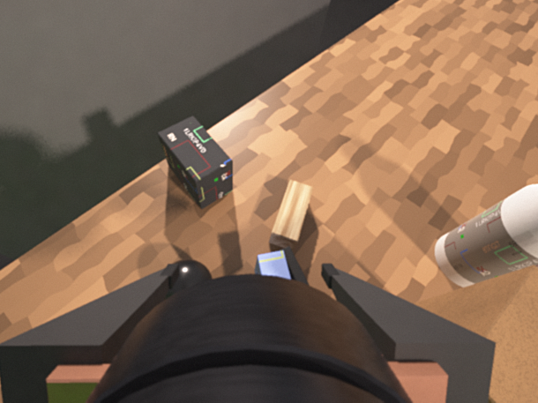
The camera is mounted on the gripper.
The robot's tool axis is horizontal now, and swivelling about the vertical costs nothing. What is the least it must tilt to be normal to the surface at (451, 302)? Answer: 0 degrees
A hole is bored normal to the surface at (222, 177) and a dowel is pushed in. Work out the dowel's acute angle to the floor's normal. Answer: 90 degrees
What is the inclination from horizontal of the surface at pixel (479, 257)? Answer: 90 degrees
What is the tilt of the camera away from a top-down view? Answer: 29 degrees
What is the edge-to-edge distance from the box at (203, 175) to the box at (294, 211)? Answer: 2.1 in
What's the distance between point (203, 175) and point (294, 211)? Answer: 3.5 in
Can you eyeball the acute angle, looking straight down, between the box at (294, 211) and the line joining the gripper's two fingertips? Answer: 70 degrees
